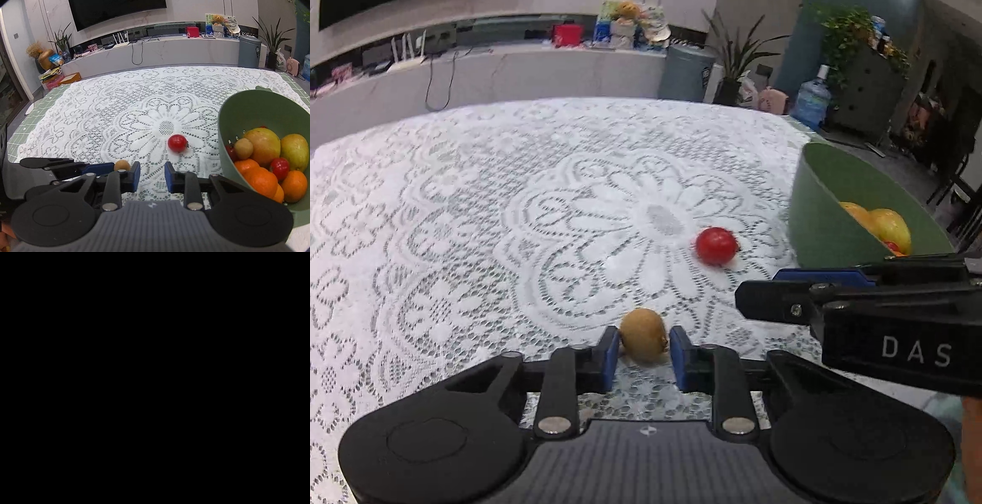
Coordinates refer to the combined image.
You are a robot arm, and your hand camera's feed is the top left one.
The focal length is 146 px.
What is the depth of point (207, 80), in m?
0.39
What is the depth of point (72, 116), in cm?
37.9
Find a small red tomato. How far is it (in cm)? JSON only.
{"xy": [177, 143], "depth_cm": 22.3}
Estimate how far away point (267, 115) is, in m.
0.20
